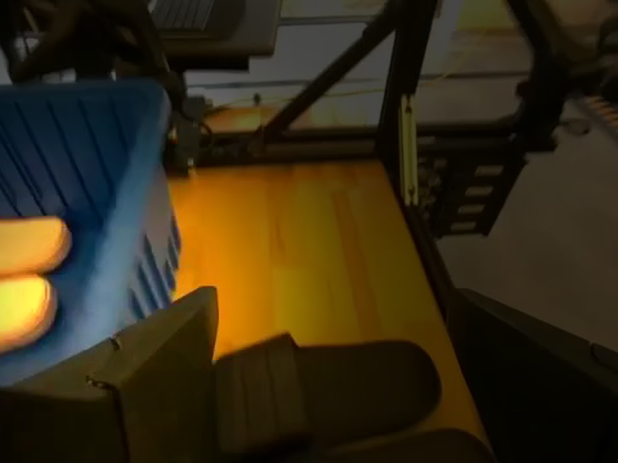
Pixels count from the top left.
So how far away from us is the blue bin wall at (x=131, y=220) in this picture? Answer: 292 millimetres
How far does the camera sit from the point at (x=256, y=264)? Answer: 538 millimetres
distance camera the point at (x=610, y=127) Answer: 2801 millimetres
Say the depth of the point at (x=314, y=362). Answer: 409 millimetres
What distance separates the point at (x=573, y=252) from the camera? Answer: 1966 millimetres
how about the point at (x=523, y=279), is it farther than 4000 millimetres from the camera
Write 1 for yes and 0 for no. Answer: 0
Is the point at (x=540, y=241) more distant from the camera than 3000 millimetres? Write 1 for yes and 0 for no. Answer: 0
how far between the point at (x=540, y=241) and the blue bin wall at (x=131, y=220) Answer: 2097 millimetres
